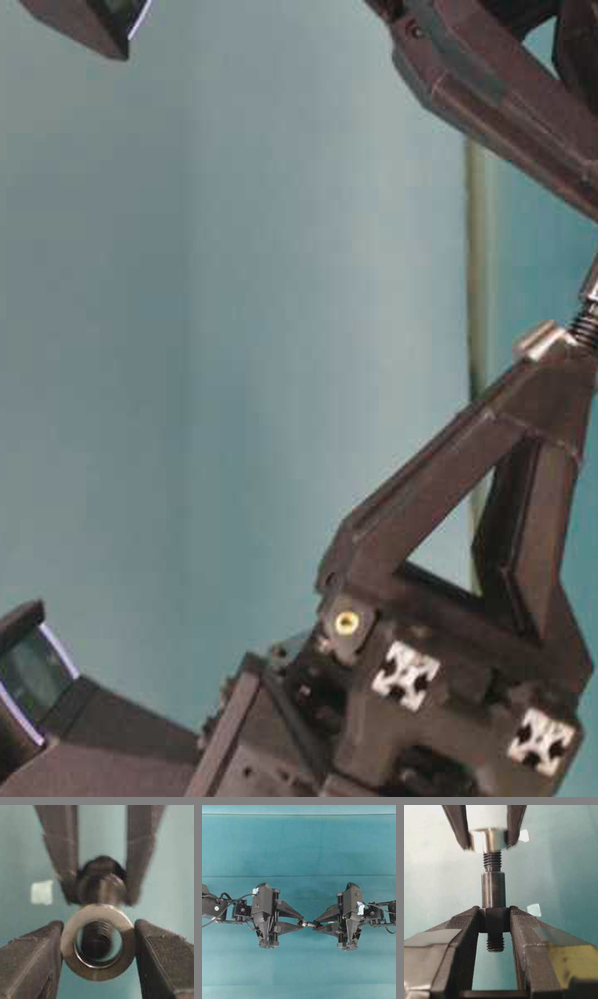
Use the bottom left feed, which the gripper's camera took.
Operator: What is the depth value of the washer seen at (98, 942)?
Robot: 158 millimeters.
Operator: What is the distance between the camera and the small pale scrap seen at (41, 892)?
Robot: 264 millimeters.
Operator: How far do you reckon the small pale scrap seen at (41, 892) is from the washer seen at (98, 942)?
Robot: 113 millimeters.
